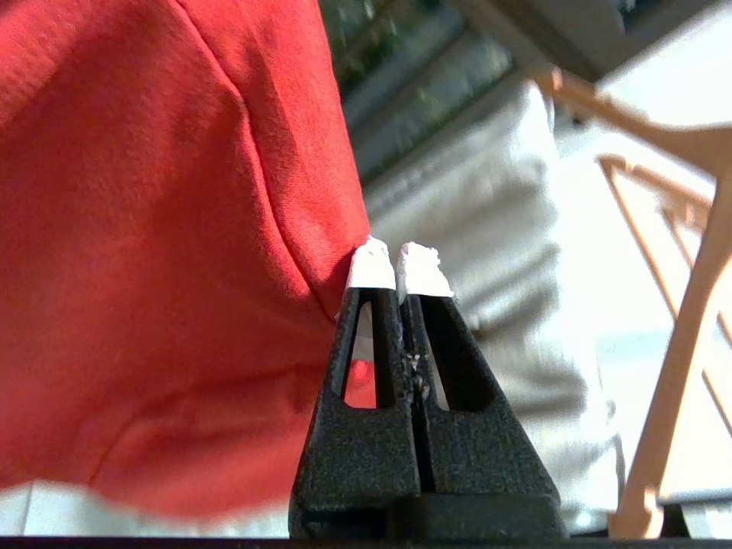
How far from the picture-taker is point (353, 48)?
769mm

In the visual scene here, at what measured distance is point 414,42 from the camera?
765mm

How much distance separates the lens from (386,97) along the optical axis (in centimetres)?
86.5

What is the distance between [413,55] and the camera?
0.786 m

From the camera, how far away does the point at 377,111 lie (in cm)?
89.4

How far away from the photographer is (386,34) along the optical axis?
2.440 ft

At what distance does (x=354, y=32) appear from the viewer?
29.17 inches
